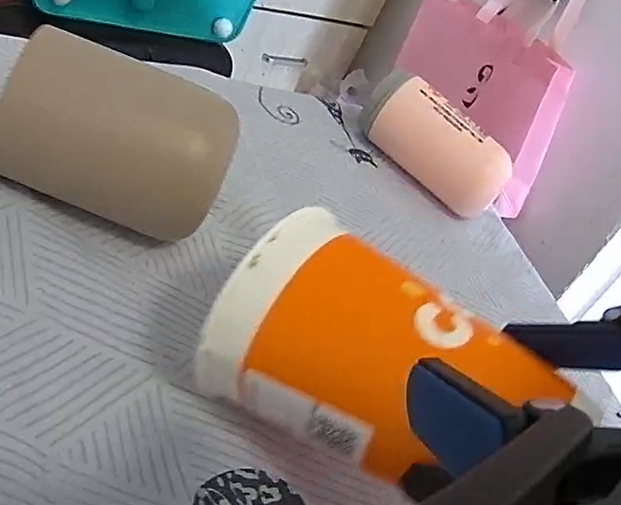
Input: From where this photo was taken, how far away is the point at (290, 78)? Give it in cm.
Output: Roughly 128.0 cm from the viewpoint.
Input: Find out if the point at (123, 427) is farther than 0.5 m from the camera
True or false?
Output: False.
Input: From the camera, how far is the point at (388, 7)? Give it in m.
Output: That's 1.261 m.
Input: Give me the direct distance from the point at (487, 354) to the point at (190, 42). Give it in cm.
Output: Close to 74.1 cm.
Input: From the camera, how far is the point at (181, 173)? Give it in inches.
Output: Around 11.3 in.
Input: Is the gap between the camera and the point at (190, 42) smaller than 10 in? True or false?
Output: False.
